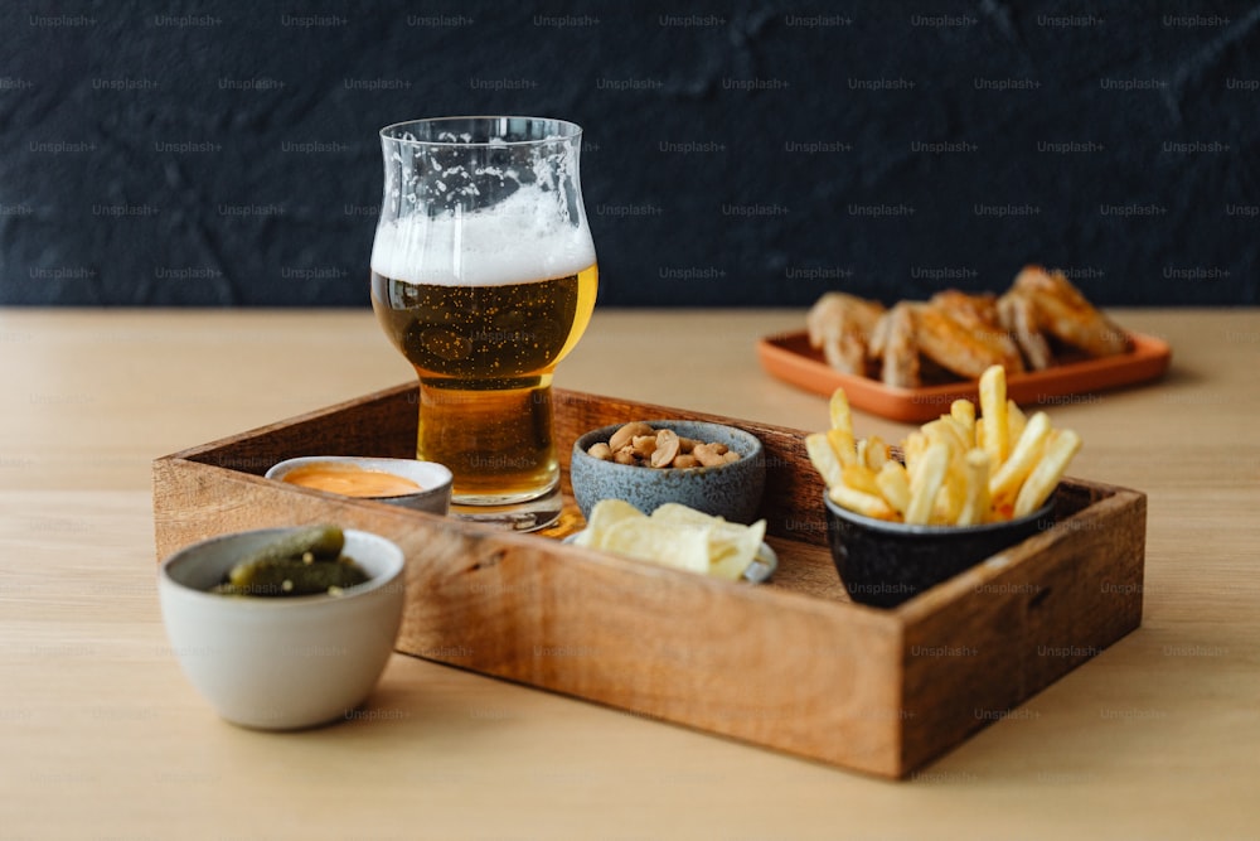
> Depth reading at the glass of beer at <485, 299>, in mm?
1063 mm
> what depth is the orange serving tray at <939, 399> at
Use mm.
1325 mm
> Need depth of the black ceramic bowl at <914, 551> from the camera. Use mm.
926 mm
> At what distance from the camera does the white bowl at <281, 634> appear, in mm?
867 mm
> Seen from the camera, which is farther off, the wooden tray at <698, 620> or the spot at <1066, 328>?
The spot at <1066, 328>
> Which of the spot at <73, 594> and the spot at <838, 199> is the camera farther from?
The spot at <838, 199>
